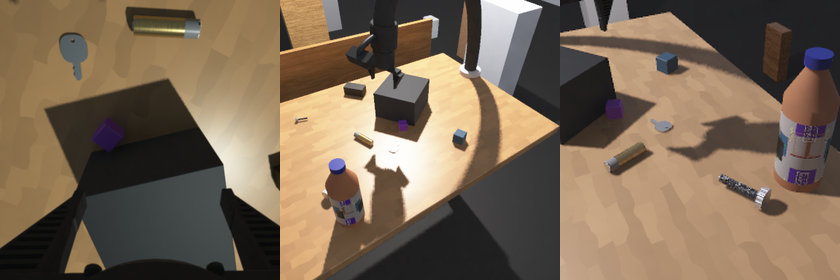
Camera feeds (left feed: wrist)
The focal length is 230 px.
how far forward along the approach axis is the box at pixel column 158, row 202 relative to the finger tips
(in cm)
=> The box at pixel column 158, row 202 is 7.1 cm ahead.
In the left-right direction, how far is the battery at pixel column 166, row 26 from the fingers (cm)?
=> 1.4 cm to the right to line up with the battery at pixel column 166, row 26.
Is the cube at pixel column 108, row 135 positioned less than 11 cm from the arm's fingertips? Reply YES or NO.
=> NO
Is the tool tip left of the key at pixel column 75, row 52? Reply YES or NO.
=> NO
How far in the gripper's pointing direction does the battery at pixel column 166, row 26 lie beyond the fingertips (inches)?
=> That'd be 5.9 in.
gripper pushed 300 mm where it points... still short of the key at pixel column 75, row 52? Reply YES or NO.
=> NO
